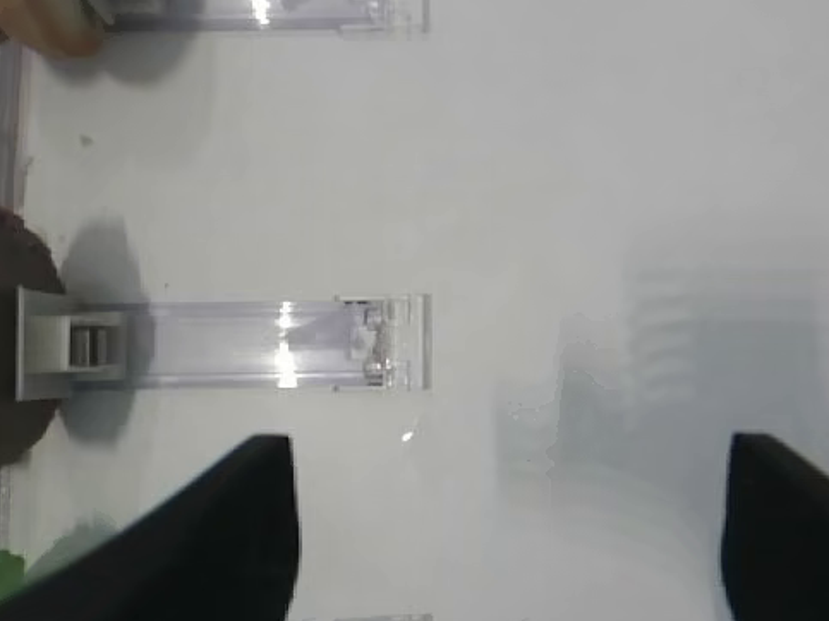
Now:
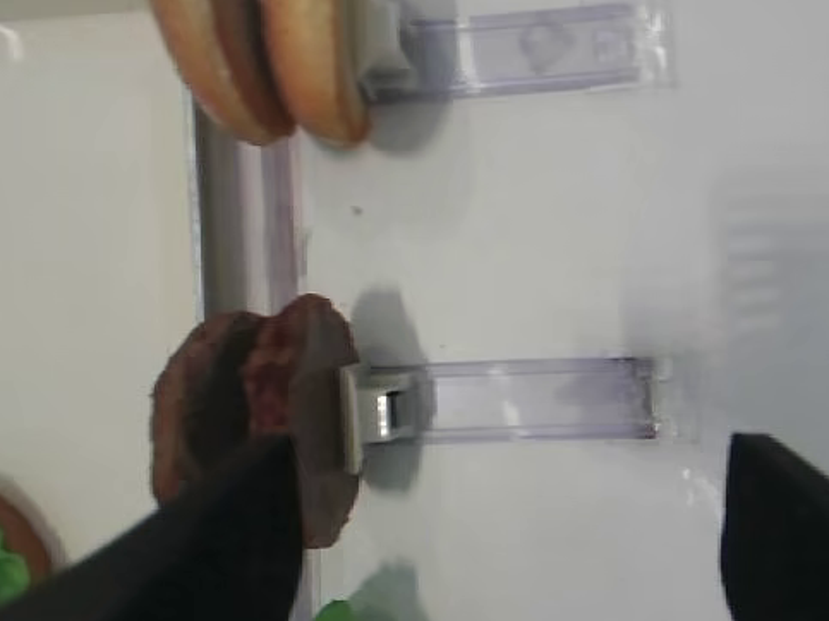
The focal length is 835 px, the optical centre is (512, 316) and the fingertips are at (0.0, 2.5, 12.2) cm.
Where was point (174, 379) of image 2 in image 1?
out of view
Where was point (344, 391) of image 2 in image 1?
[17, 313]
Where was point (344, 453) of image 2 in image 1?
[15, 382]
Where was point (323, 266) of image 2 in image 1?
[42, 197]
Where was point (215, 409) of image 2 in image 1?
out of view
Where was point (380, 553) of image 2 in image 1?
[77, 510]
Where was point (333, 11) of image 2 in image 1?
out of view
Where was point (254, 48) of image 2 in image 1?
out of view
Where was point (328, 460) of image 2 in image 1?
out of view
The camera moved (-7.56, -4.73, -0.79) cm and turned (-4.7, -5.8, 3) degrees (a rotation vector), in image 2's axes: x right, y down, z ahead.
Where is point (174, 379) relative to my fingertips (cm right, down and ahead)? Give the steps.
Match in image 1: out of view, so can't triangulate
Depth ≈ 27.8 cm
Right of the camera = (x − centre x) × depth / focal length = (174 − 512) × 27.8 / 835 = -11.3 cm
Down from the camera = (y − centre y) × depth / focal length = (379 − 316) × 27.8 / 835 = 2.1 cm
Offset = (right, down, depth) − fingertips = (-11.3, 2.1, 27.8) − (0.0, 2.5, 12.2) = (-11.3, -0.4, 15.6) cm
Between the fingers? no
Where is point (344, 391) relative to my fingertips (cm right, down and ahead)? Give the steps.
Match in image 1: (17, 313)
Lens distortion: small
Without the rotation = (17, 313) rotated by (4.7, 5.8, -3) degrees = (123, 269)
Shift in x = 123 − 344 = -221 px
Pixels from centre = 123 − 512 = -389 px
Depth = (focal length × move right − pixels from centre × move ahead) / shift = (835 × (-7.56) − (-389) × (-0.79)) / (-221) = (-6312.6 − 307.31) / (-221) = -6619.91 / (-221) = 30.0 cm
Right of the camera = (x − centre x) × depth / focal length = (344 − 512) × 30.0 / 835 = -6.0 cm
Down from the camera = (y − centre y) × depth / focal length = (391 − 316) × 30.0 / 835 = 2.7 cm
Offset = (right, down, depth) − fingertips = (-6.0, 2.7, 30.0) − (0.0, 2.5, 12.2) = (-6.0, 0.2, 17.8) cm
Between the fingers? no
